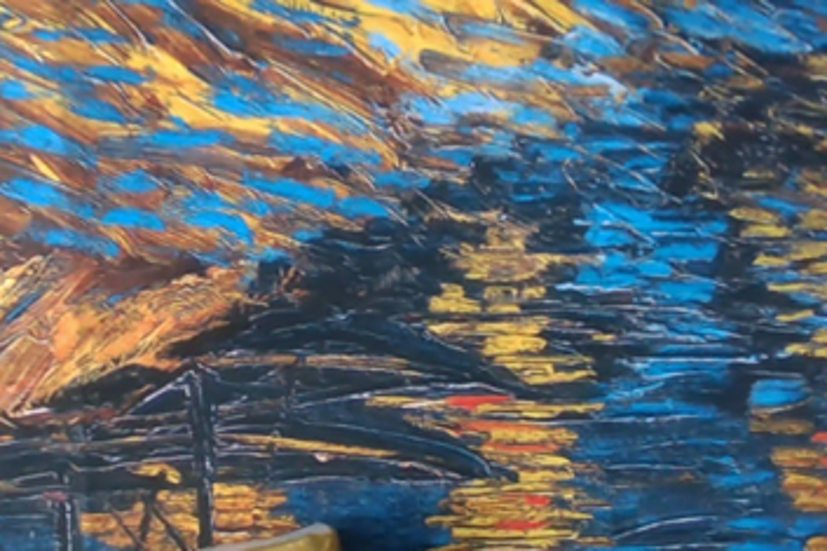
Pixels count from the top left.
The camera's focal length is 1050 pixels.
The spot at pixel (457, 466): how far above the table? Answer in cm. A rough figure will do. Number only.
0
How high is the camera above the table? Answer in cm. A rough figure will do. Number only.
41
